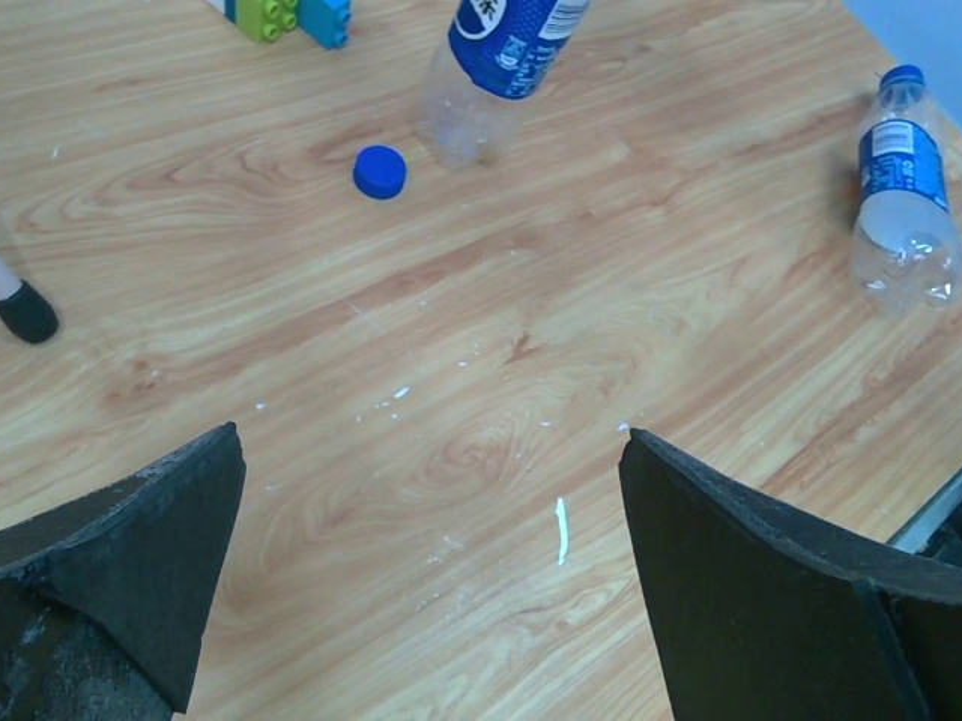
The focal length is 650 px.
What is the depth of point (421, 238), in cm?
37.3
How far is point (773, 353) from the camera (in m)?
0.410
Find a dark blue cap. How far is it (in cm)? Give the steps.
Pixel: (381, 168)
Edges: (353, 172), (406, 172)
Span in pixels = 406 − 353 = 53 px
Real span ≈ 3.0 cm
Distance from the camera = focal length × real span ÷ span in pixels = 650 × 3.0 ÷ 53 = 36.8 cm
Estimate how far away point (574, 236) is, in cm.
40.4
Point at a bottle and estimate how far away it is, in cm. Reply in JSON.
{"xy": [907, 244], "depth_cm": 40.8}
